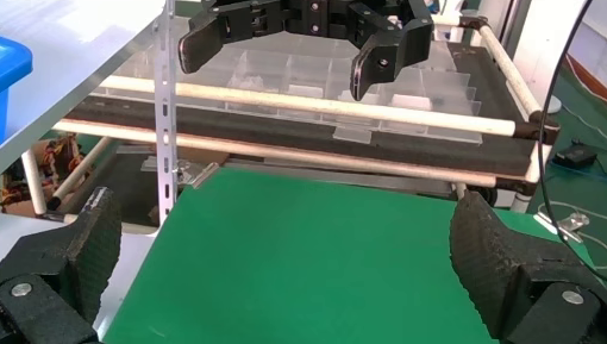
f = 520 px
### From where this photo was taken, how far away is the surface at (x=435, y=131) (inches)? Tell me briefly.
Maybe 41.3 inches.

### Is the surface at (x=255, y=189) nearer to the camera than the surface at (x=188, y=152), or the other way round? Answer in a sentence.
I'd say the surface at (x=255, y=189).

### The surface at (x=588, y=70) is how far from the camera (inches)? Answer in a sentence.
The camera is 138.6 inches from the surface at (x=588, y=70).

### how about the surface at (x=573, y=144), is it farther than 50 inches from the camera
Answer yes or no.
Yes

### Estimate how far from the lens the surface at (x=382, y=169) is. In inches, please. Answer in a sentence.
That's 40.3 inches.

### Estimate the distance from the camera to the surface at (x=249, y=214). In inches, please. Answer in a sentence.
The camera is 29.8 inches from the surface at (x=249, y=214).

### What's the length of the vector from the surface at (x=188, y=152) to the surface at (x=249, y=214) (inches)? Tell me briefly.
About 14.9 inches, straight-line.

